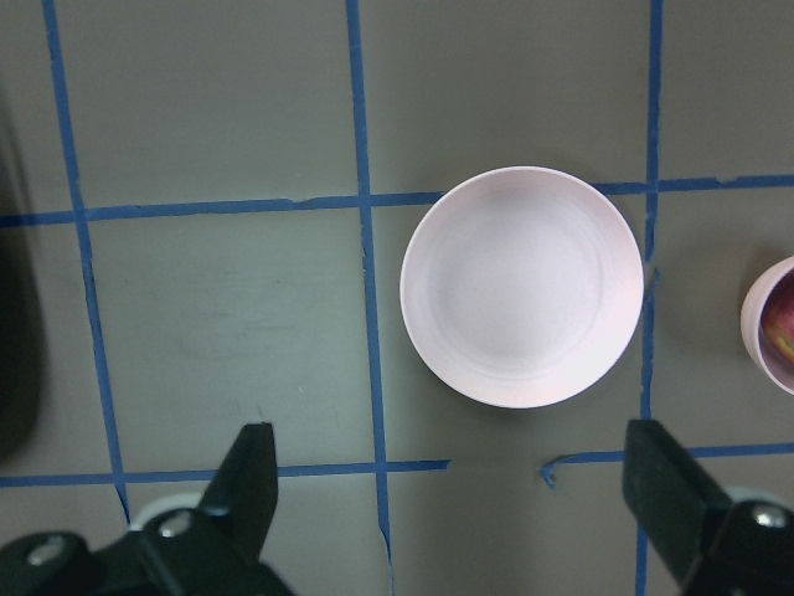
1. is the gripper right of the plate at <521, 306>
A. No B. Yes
A
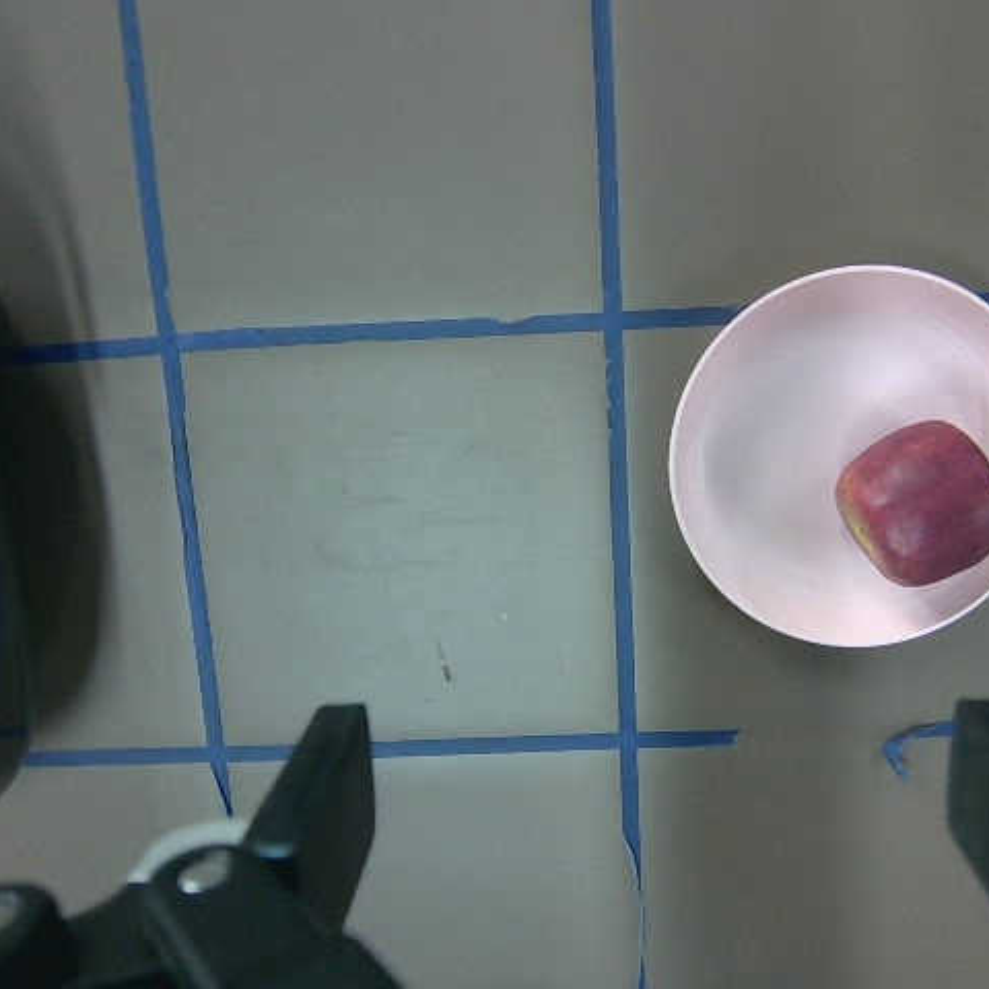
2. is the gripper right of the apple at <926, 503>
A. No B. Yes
A
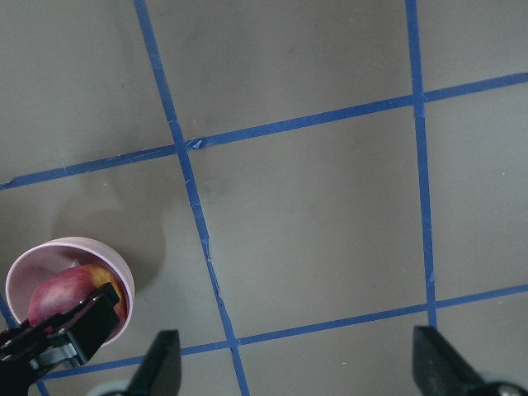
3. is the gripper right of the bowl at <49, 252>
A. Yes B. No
A
